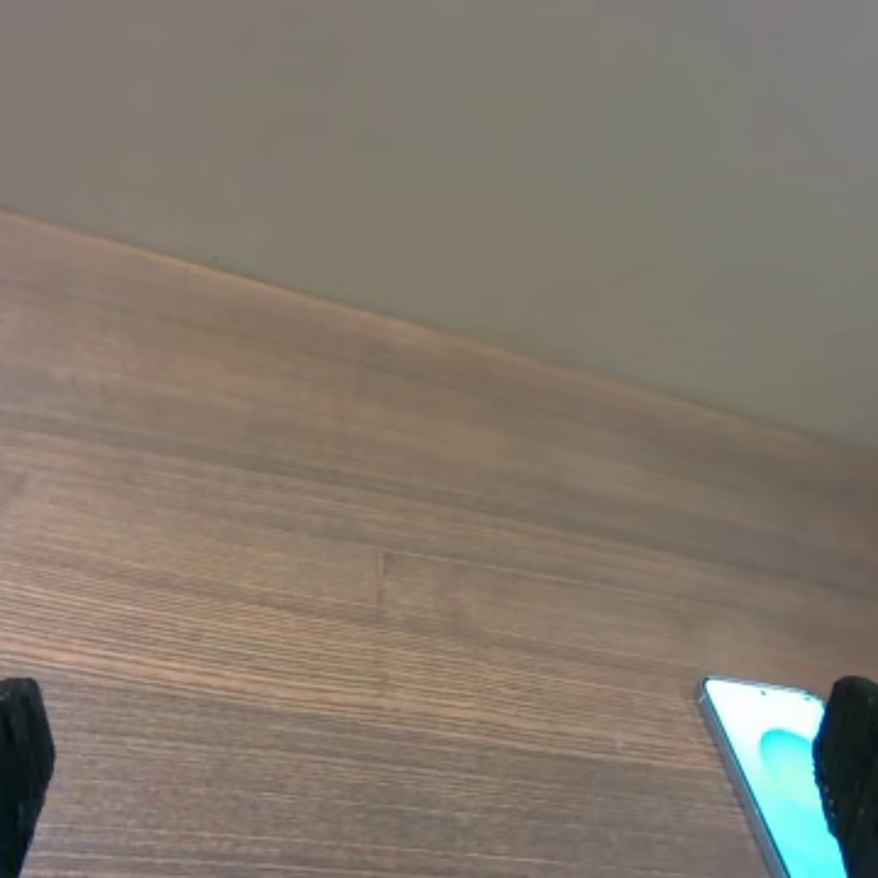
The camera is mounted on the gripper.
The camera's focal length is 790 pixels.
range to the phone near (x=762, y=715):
0.367 m
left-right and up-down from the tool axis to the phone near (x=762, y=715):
Right 0.150 m; down 0.205 m
